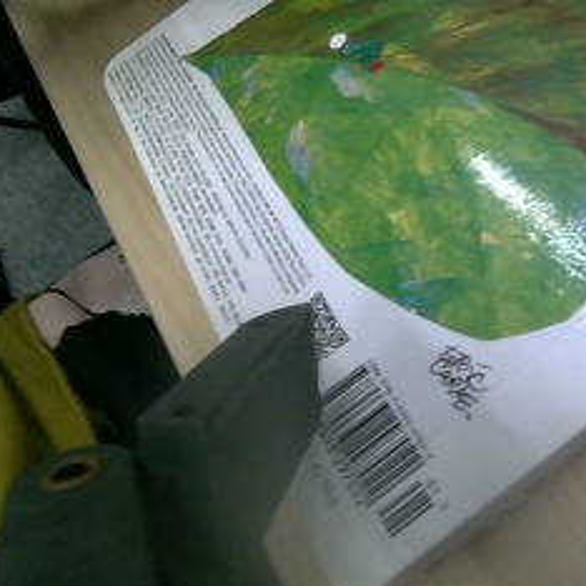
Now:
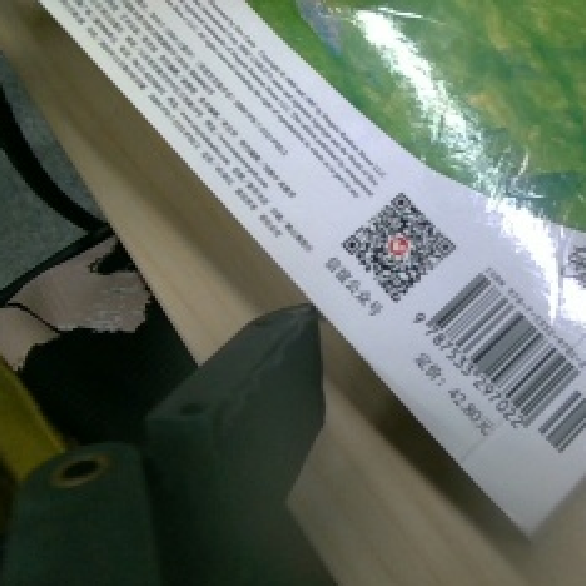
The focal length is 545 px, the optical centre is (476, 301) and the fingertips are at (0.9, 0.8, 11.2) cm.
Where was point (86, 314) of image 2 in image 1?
[115, 298]
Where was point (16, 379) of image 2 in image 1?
[50, 356]
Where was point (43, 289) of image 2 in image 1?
[81, 276]
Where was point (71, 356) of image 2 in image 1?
[100, 336]
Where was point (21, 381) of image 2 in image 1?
[55, 358]
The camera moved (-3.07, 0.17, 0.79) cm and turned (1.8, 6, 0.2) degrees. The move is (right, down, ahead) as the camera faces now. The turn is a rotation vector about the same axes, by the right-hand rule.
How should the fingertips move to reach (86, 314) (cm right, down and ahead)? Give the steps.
Same point in image 1: (115, 298)
Lens distortion: small
With the camera's turn undone = (115, 298) rotated by (-1.8, -6, -0.2) degrees = (26, 317)
Shift in x = 26 - 86 = -60 px
Pixels from centre = 26 - 476 = -450 px
Depth = (focal length * move right - pixels from centre * move ahead) / shift = (545 * (-3.07) - (-450) * 0.79) / (-60) = (-1673.15 - (-355.5)) / (-60) = -1317.65 / (-60) = 22.0 cm
Right of the camera ~ -15.9 cm
Down from the camera ~ 0.5 cm
Offset = (right, down, depth) - fingertips = (-15.9, 0.5, 22.0) - (0.9, 0.8, 11.2) = (-16.8, -0.3, 10.8) cm
Between the fingers? no
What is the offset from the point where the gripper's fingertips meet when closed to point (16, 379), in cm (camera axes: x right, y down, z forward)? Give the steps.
Same point in image 1: (50, 356)
Lens distortion: small
With the camera's turn undone = (50, 356) rotated by (-1.8, -6, -0.2) degrees = (-52, 381)
Shift in x = -52 - 16 = -68 px
Pixels from centre = -52 - 476 = -528 px
Depth = (focal length * move right - pixels from centre * move ahead) / shift = (545 * (-3.07) - (-528) * 0.79) / (-68) = (-1673.15 - (-417.12)) / (-68) = -1256.03 / (-68) = 18.5 cm
Right of the camera ~ -15.8 cm
Down from the camera ~ 2.6 cm
Offset = (right, down, depth) - fingertips = (-15.8, 2.6, 18.5) - (0.9, 0.8, 11.2) = (-16.7, 1.8, 7.3) cm
Between the fingers? no
